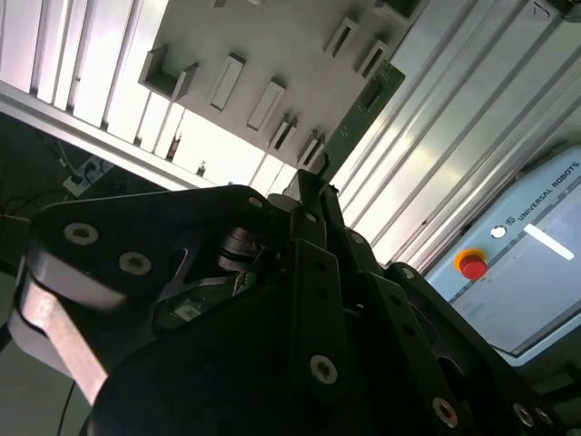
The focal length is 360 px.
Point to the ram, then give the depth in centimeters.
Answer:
(359, 113), 16.2 centimeters

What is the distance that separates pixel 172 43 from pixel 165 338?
35.9cm

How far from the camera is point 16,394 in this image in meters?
1.340

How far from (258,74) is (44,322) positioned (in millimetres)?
335

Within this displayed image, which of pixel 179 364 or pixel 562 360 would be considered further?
pixel 562 360

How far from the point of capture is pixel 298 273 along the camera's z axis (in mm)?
87

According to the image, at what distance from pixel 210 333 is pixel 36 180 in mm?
1612

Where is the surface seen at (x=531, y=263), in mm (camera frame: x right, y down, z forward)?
(301, 60, 443)

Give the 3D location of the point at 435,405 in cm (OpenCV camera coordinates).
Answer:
(2.7, 3.5, 6.6)

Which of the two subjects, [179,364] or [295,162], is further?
[295,162]

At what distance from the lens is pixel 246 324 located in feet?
0.247

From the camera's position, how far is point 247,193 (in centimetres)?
12.0

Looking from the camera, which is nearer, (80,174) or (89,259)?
(89,259)

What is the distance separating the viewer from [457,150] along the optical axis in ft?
1.325

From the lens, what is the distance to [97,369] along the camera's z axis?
0.210 feet

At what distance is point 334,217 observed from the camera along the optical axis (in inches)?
5.67

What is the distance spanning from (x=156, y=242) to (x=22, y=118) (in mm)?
440

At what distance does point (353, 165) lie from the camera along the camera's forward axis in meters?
0.422
